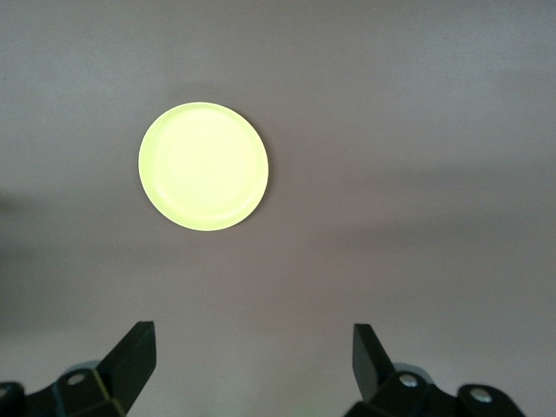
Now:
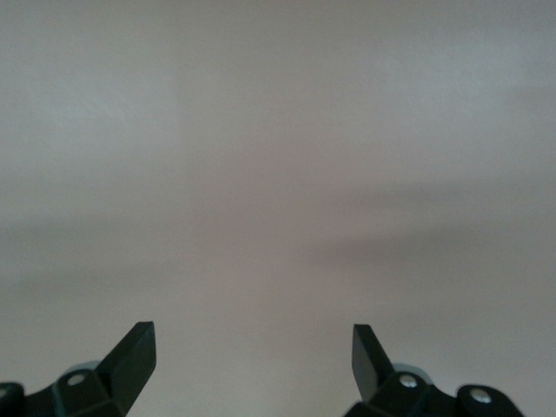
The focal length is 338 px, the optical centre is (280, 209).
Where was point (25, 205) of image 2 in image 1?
[19, 178]
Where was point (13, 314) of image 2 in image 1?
[11, 281]
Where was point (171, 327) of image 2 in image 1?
[160, 299]
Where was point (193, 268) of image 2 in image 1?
[181, 244]
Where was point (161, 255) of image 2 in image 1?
[150, 231]
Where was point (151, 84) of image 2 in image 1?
[139, 61]
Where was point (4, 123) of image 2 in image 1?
out of view
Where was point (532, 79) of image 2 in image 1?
[528, 64]
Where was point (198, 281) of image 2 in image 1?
[186, 257]
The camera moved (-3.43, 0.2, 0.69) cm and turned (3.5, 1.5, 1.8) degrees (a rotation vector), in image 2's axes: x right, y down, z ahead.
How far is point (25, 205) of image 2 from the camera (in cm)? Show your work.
In image 1: (19, 178)
Lens distortion: small
Corrected for the turn = (19, 178) rotated by (-3.5, -1.5, -1.8) degrees = (5, 207)
Parallax in x = 5 - 25 = -20 px
Pixels from centre = 5 - 280 = -275 px
Depth = (focal length · move right - pixels from centre · move ahead) / parallax = (338 · (-3.43) - (-275) · 0.69) / (-20) = (-1159.34 - (-189.75)) / (-20) = -969.59 / (-20) = 48.5 cm
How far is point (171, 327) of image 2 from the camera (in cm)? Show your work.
In image 1: (160, 299)
Lens distortion: small
Corrected for the turn = (160, 299) rotated by (-3.5, -1.5, -1.8) degrees = (151, 327)
Parallax in x = 151 - 171 = -20 px
Pixels from centre = 151 - 280 = -129 px
Depth = (focal length · move right - pixels from centre · move ahead) / parallax = (338 · (-3.43) - (-129) · 0.69) / (-20) = (-1159.34 - (-89.01)) / (-20) = -1070.33 / (-20) = 53.5 cm
